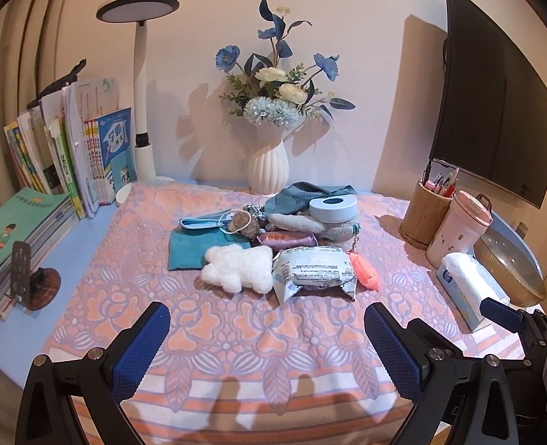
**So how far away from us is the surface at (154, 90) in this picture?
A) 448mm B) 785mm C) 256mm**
A) 448mm

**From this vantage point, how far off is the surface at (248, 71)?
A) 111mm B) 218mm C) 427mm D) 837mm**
C) 427mm

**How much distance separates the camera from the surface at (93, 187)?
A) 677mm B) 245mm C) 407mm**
C) 407mm

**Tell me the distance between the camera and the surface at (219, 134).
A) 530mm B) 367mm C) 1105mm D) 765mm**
A) 530mm

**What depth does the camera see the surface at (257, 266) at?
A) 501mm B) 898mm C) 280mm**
C) 280mm

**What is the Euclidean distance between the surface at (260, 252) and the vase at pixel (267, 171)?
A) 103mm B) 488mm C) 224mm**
C) 224mm

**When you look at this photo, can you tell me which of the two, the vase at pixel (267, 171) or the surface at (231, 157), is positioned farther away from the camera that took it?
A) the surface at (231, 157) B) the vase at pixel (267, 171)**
A) the surface at (231, 157)

